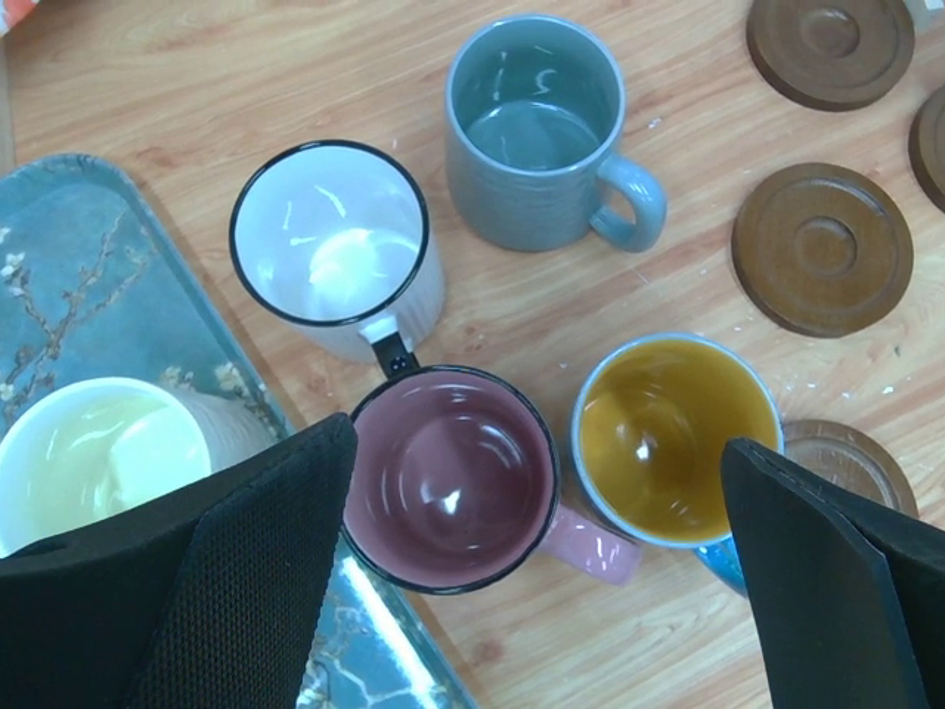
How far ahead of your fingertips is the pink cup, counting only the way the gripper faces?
About 3.0 inches, forward only.
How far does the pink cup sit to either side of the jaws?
Looks like 1.8 inches left.
